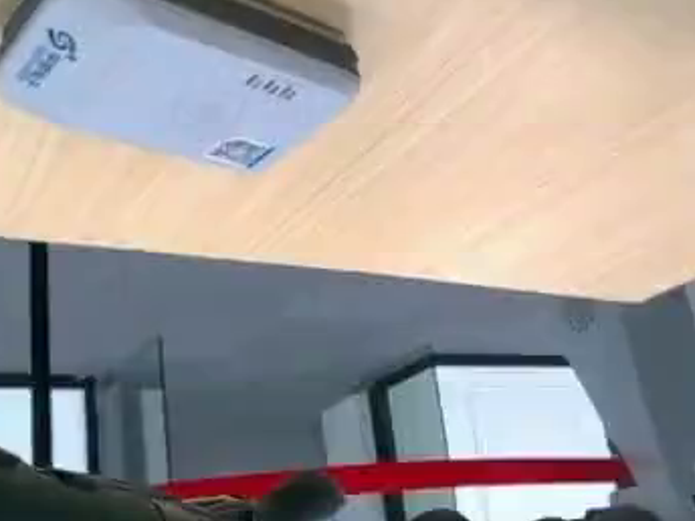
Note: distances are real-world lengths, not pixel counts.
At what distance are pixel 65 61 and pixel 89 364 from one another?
10.168 feet

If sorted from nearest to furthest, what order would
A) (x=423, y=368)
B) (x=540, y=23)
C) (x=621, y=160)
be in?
(x=540, y=23) < (x=621, y=160) < (x=423, y=368)

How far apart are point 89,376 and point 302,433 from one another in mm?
1657

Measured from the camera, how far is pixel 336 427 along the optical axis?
448.8cm

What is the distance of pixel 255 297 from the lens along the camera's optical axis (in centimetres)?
287.6

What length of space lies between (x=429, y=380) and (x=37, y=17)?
354.7 cm

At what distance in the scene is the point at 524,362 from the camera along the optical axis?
402.0cm

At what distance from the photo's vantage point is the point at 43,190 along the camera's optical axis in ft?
1.56

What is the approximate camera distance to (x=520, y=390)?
3.94 m

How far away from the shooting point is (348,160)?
1.585 ft

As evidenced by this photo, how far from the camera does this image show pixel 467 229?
0.59 meters

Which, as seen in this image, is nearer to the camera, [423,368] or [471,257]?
[471,257]

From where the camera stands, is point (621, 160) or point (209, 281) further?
point (209, 281)

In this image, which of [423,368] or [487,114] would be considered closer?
[487,114]

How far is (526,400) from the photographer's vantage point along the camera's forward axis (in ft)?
12.91

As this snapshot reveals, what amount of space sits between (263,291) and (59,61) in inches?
98.87

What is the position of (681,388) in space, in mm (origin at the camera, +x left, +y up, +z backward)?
(-620, -237, -1551)

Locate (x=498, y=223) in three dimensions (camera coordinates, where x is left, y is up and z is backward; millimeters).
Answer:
(-103, 25, -590)

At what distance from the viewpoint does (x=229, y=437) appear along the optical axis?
180.62 inches

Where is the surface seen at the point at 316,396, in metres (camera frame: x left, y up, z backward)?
(0.139, -0.655, -4.184)

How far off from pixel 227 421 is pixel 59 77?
4.10 meters

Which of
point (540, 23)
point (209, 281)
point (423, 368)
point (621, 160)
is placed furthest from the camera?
point (423, 368)

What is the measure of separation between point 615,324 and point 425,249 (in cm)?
106.4
